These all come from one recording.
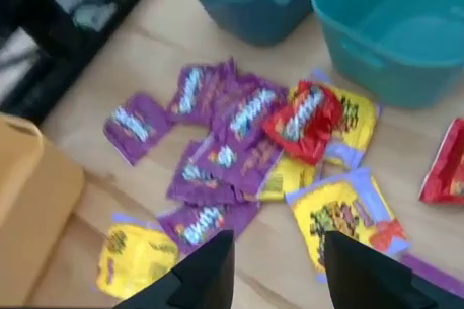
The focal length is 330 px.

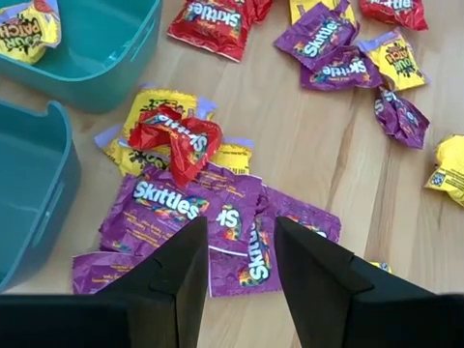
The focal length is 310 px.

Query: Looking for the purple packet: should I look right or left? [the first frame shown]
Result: left
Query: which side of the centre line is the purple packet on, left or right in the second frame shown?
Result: right
